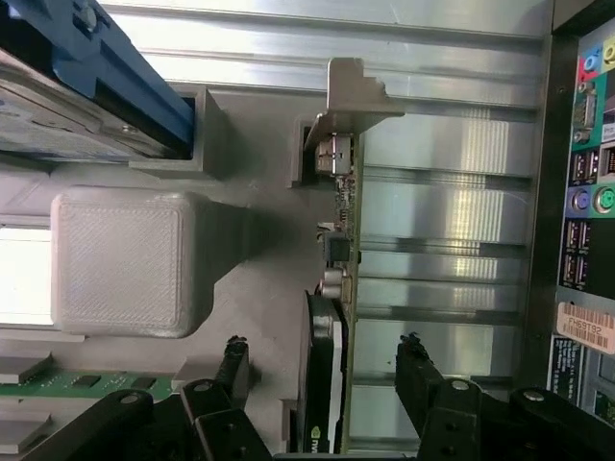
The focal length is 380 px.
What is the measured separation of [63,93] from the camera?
0.289ft

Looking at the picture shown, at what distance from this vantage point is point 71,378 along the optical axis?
0.201 m

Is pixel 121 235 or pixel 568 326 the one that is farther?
pixel 568 326

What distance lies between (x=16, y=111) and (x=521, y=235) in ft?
0.779

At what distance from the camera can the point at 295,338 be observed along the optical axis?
0.705 ft

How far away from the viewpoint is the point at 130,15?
0.208m

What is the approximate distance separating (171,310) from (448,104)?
19.9 cm

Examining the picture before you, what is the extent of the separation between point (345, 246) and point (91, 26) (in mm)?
99

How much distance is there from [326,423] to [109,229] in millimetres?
108

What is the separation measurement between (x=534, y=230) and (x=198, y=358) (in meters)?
0.199

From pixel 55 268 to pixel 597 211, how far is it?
0.218 metres

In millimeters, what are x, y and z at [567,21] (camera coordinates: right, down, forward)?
(131, -108, 189)

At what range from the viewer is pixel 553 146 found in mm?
200

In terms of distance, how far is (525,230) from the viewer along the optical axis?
21.8 cm

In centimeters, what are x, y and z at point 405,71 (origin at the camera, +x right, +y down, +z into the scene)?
(5.6, -9.2, 21.2)

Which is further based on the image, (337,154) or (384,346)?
(384,346)

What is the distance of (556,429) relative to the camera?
82 millimetres

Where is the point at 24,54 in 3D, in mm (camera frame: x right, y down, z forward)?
(-54, -34, 71)

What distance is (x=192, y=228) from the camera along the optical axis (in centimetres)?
7.1

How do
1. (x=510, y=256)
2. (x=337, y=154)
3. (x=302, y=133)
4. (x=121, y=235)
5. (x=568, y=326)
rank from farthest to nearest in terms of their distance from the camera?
1. (x=510, y=256)
2. (x=568, y=326)
3. (x=302, y=133)
4. (x=337, y=154)
5. (x=121, y=235)

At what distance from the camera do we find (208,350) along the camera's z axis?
21.3 cm

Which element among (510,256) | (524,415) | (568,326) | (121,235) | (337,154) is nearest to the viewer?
(121,235)

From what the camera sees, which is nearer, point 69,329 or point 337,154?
point 69,329
